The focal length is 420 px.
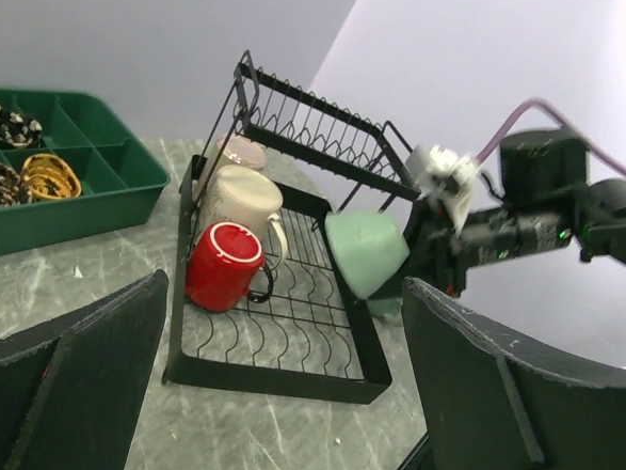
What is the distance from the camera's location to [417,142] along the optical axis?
875 millimetres

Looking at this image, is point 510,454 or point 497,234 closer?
point 510,454

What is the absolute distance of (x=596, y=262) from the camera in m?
0.71

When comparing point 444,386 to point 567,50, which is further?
point 567,50

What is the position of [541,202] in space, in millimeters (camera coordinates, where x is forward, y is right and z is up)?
(402, 217, 31)

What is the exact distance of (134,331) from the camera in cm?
11.8

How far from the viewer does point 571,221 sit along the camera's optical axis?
1.326ft

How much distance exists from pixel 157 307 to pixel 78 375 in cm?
5.0

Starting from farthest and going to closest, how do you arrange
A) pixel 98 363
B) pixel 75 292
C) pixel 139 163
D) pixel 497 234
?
pixel 139 163, pixel 75 292, pixel 497 234, pixel 98 363

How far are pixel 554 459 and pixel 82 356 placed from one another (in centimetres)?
9.2

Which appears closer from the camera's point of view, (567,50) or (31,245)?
(31,245)

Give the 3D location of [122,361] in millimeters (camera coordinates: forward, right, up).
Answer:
(111, -52, -34)

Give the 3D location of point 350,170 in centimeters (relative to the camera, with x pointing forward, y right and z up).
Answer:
(53.3, 4.7, 8.2)

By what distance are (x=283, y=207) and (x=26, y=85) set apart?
460mm

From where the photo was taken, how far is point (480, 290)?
83.8 centimetres

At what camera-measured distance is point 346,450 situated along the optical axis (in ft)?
1.70

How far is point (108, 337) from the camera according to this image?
10.2cm

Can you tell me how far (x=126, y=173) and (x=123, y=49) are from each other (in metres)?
0.20

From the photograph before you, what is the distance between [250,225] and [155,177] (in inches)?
6.62

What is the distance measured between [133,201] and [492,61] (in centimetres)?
66.4

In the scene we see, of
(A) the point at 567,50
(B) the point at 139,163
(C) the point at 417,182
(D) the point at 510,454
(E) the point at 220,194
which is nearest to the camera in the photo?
(D) the point at 510,454

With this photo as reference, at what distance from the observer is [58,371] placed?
0.266 ft

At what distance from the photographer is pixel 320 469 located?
19.00 inches
